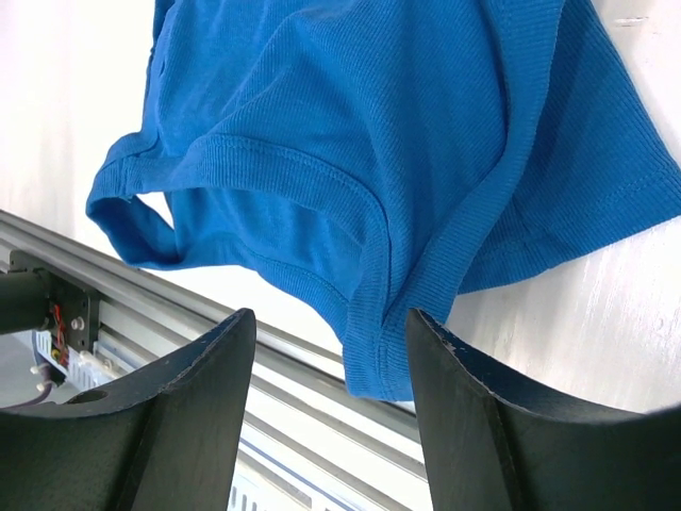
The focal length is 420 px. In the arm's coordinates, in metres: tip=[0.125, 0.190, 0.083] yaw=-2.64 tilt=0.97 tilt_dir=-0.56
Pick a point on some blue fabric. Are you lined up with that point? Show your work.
Blue fabric: pixel (391, 157)
Going straight down, the gripper lands at: (377, 302)
Error right in the picture: about 0.008 m
Error up in the picture: about 0.058 m
Picture right, in the arm's axes = (cos(yaw), sin(yaw)) = (cos(-2.64), sin(-2.64)) = (-0.877, -0.481)
Picture up, in the arm's axes = (-sin(yaw), cos(yaw)) = (0.481, -0.877)
Move = error right * picture right + error up * picture up = 0.008 * (-0.877, -0.481) + 0.058 * (0.481, -0.877) = (0.021, -0.055) m
New position = tip + move = (0.125, 0.190) + (0.021, -0.055) = (0.146, 0.135) m
Length of the move = sqrt(0.021^2 + (-0.055)^2) = 0.059 m
Lined up (within 0.02 m)? 0.059 >= 0.02, so no
